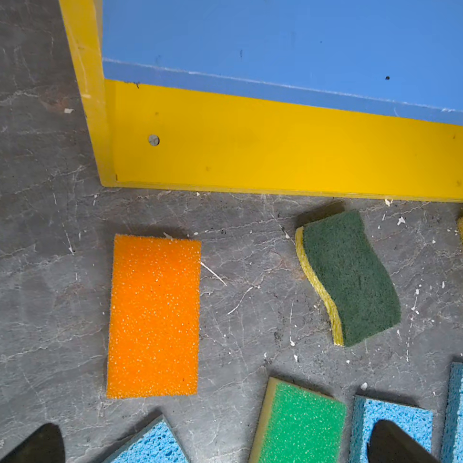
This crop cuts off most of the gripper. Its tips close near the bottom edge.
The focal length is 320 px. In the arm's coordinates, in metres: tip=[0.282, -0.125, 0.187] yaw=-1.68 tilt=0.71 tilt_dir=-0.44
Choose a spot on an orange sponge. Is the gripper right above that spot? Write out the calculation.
Orange sponge: pixel (155, 316)
Going straight down, the gripper lands at: (163, 376)
Error right in the picture ≈ -0.008 m
Error up in the picture ≈ 0.042 m
Picture right, in the arm's axes = (cos(yaw), sin(yaw)) = (cos(-1.68), sin(-1.68)) = (-0.109, -0.994)
Picture up, in the arm's axes = (-sin(yaw), cos(yaw)) = (0.994, -0.109)
Move = error right × picture right + error up × picture up = -0.008 × (-0.109, -0.994) + 0.042 × (0.994, -0.109) = (0.043, 0.003) m
New position = tip + move = (0.282, -0.125) + (0.043, 0.003) = (0.325, -0.122) m
Length of the move = √(0.043² + 0.003²) = 0.043 m
Lined up (within 0.02 m)? 0.043 ≥ 0.02, so no
